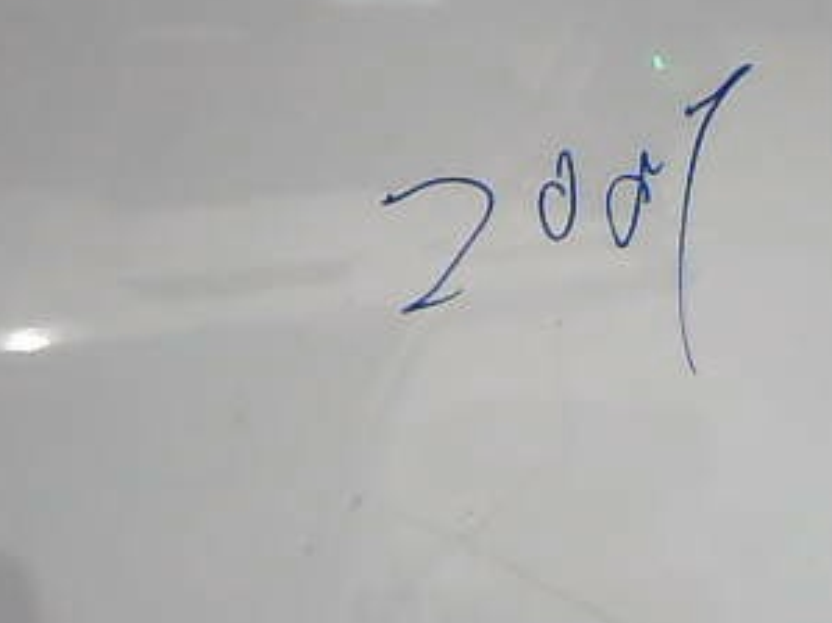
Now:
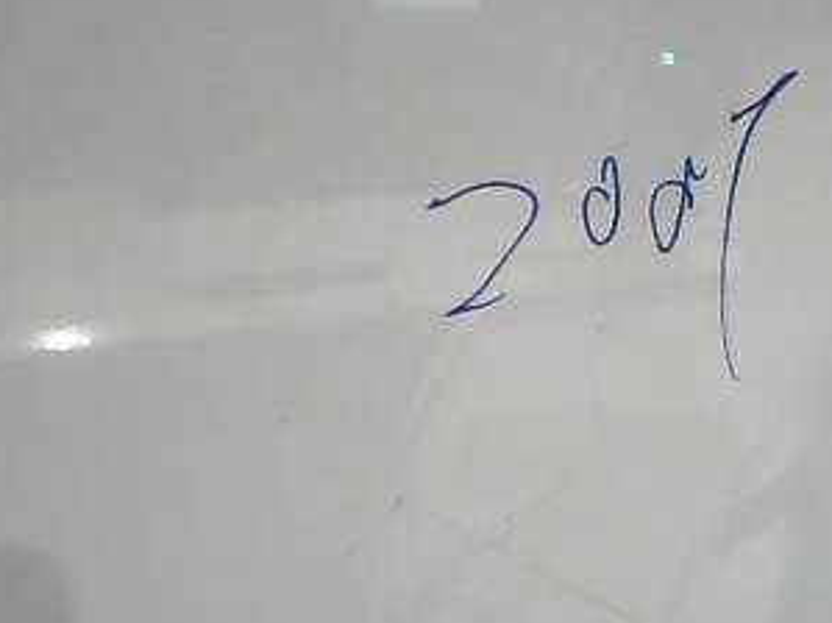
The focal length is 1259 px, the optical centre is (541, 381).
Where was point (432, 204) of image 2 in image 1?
[387, 200]
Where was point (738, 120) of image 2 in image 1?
[693, 114]
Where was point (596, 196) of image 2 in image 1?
[552, 191]
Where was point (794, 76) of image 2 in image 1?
[748, 69]
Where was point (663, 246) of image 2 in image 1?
[620, 240]
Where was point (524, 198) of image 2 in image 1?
[479, 194]
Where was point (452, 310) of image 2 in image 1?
[408, 307]
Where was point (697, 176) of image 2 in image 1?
[653, 170]
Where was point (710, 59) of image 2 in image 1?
[666, 54]
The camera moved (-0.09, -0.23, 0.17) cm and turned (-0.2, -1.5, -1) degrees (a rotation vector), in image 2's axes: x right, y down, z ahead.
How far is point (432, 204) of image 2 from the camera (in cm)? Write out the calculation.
In image 1: (387, 200)
Lens distortion: small
Without the rotation = (387, 200) rotated by (0.2, 1.5, 1) degrees = (423, 194)
Disparity in y = 194 - 204 = -10 px
Pixels from centre = 194 - 381 = -187 px
Depth = (focal length * move down - pixels from centre * move ahead) / disparity = (1259 * (-0.23) - (-187) * 0.17) / (-10) = (-289.57 - (-31.79)) / (-10) = -257.78 / (-10) = 25.8 cm
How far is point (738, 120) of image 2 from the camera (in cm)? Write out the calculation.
In image 1: (693, 114)
Lens distortion: small
Without the rotation = (693, 114) rotated by (0.2, 1.5, 1) degrees = (731, 111)
Disparity in y = 111 - 120 = -9 px, too small to triangulate
Depth: about 29.8 cm
